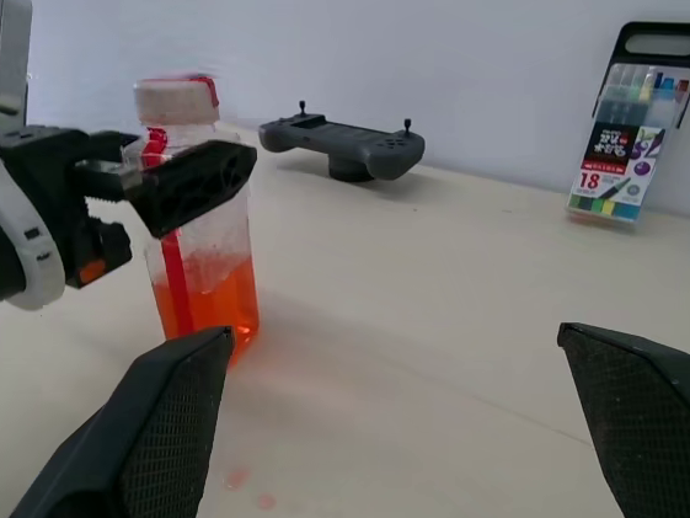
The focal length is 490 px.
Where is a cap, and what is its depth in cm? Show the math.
Location: (181, 99)
Edge pixels: (136, 101), (217, 98)
Apparent size = √((217 − 136)² + (101 − 98)²) = 81 px
Actual size ≈ 3.5 cm
Depth = focal length × actual size ÷ apparent size = 490 × 3.5 ÷ 81 = 21.2 cm
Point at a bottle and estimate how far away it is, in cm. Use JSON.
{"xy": [201, 270], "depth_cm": 25.0}
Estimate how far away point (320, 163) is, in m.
0.656
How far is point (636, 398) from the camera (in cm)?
7.7
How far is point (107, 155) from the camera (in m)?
0.202
